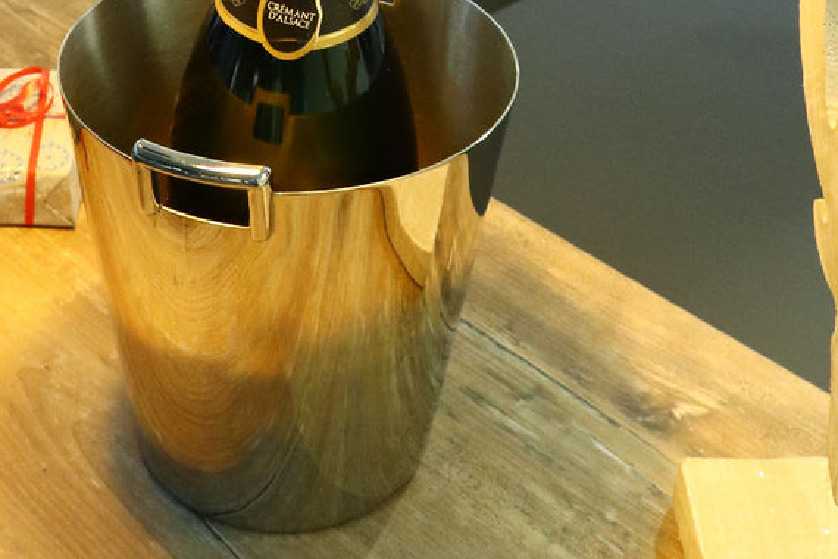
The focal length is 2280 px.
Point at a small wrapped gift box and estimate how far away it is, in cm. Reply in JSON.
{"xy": [22, 162], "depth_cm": 112.4}
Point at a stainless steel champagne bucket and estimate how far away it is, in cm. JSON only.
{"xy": [297, 286], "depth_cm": 90.2}
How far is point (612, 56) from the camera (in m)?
1.495
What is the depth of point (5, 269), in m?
1.106
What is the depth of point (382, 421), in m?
0.956
